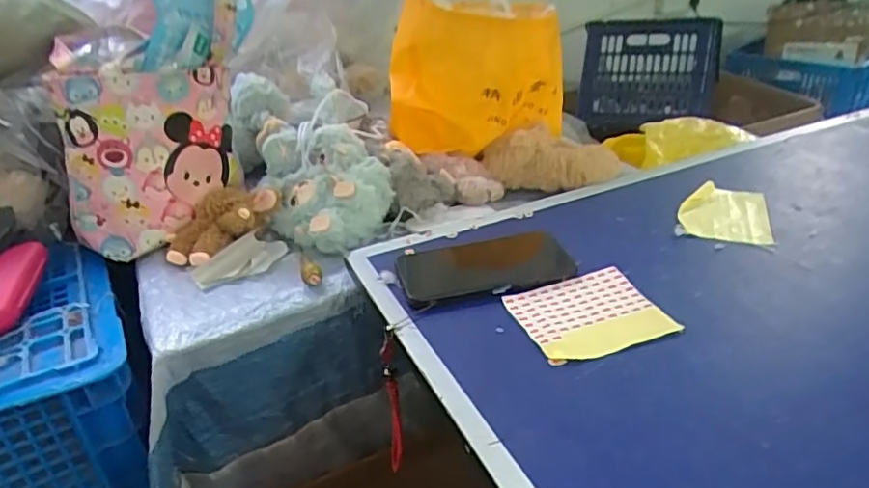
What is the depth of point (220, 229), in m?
0.656
